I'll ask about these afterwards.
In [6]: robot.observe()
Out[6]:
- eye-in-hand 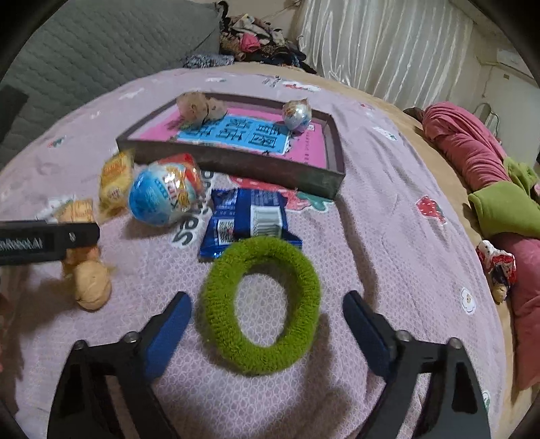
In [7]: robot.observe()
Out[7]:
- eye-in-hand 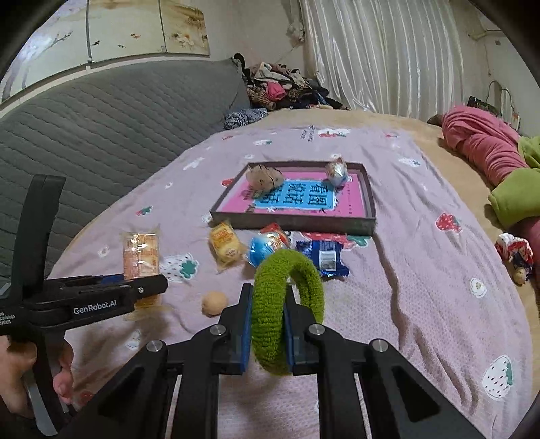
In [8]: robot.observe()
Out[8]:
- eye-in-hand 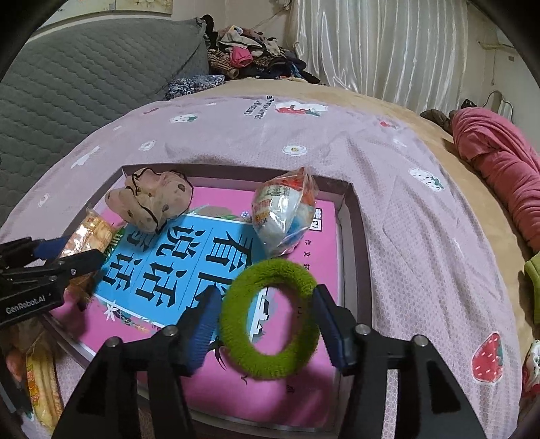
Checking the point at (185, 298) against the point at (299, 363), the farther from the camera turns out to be the point at (185, 298).
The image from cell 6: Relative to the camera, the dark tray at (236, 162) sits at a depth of 21.7 centimeters.
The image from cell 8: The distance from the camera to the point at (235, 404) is 9.8 centimeters.
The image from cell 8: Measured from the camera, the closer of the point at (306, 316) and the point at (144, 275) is the point at (306, 316).
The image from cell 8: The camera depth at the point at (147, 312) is 13.7 centimeters.
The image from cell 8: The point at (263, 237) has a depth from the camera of 15.3 centimeters.
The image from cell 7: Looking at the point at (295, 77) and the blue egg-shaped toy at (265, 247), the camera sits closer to the blue egg-shaped toy at (265, 247).
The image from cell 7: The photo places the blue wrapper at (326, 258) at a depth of 25.6 centimeters.
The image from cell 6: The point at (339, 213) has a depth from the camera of 21.0 centimeters.
